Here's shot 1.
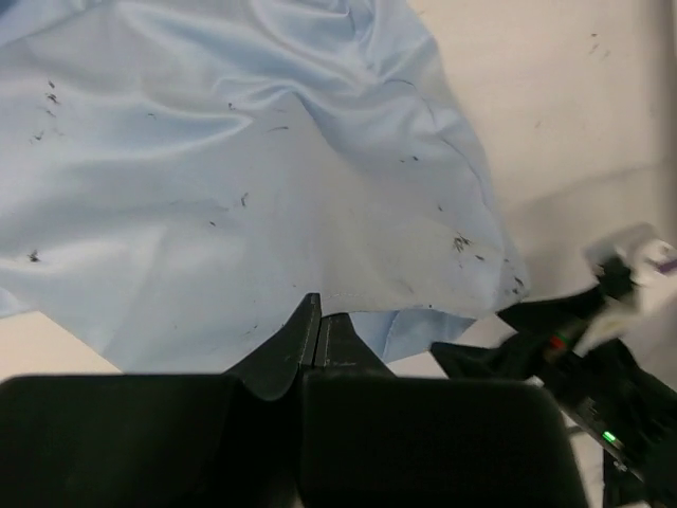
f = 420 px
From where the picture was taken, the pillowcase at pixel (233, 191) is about 0.341 meters away.
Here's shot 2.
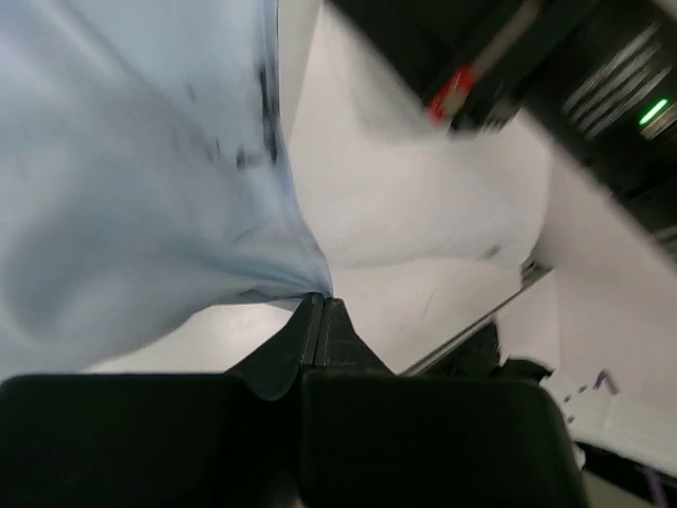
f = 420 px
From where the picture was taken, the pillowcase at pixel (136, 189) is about 0.262 meters away.
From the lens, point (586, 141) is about 0.149 meters away.
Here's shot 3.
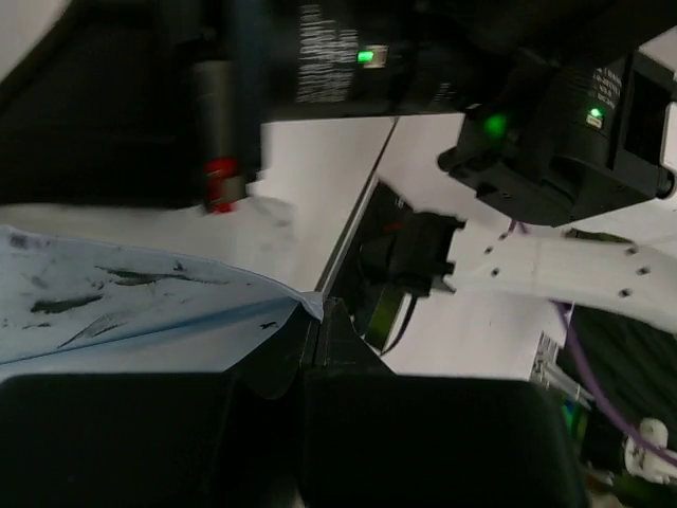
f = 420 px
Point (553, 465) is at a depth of 0.029 meters.
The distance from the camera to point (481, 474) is 0.028 meters.
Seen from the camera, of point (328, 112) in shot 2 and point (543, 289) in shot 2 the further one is point (543, 289) in shot 2.
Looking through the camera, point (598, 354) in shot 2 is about 0.738 meters away.
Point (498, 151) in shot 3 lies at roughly 0.161 meters from the camera.
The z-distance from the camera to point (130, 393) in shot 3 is 0.032 meters.
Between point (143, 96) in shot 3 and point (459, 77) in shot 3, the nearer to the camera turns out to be point (143, 96) in shot 3.
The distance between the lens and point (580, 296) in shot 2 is 0.725 meters.
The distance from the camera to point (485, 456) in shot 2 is 0.030 meters.
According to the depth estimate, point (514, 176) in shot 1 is 0.392 meters from the camera.
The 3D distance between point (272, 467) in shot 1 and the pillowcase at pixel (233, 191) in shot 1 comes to 0.304 meters.
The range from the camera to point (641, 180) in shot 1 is 0.412 meters.
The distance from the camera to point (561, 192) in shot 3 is 0.169 meters.
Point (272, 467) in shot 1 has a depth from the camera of 0.058 meters.
